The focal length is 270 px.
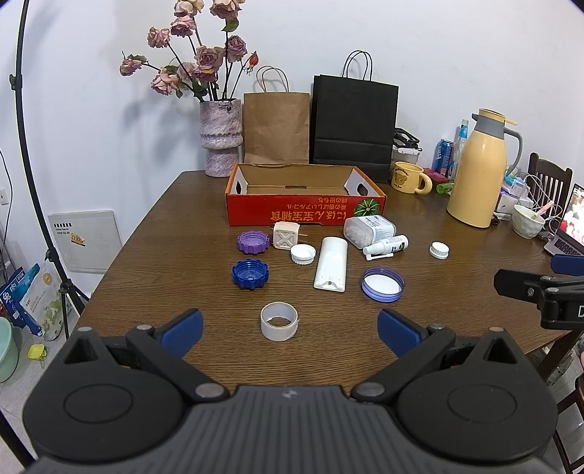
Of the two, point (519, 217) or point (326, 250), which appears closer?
point (326, 250)

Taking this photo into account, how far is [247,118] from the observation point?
80.4cm

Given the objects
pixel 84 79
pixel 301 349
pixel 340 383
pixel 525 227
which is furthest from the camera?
pixel 84 79

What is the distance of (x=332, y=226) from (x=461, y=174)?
1.312 ft

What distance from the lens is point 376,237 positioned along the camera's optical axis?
19.05 inches

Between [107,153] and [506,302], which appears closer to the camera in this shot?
[506,302]

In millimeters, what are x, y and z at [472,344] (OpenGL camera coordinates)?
(65, -38, -77)

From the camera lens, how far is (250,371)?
0.898 feet

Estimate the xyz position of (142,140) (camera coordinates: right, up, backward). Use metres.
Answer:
(-0.535, 0.350, -0.831)

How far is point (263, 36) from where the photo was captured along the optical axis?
697 mm

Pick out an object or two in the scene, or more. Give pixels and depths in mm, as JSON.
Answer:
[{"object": "red cardboard box", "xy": [305, 209], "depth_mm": 545}, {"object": "white remote", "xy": [331, 263], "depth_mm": 431}]

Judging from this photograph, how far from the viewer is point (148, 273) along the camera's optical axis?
16.01 inches

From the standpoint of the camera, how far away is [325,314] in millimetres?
357

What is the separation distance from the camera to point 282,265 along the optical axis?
0.445 metres

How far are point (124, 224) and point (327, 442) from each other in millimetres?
1186

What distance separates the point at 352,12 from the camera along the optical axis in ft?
2.166

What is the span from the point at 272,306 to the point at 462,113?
1045mm

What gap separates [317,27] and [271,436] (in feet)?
3.178
